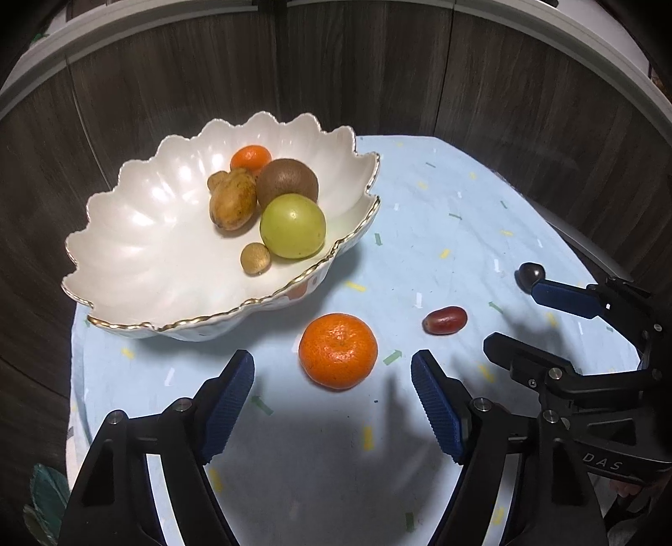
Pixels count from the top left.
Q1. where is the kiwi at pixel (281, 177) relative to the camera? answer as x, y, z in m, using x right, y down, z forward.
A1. (-0.041, -0.088, 0.193)

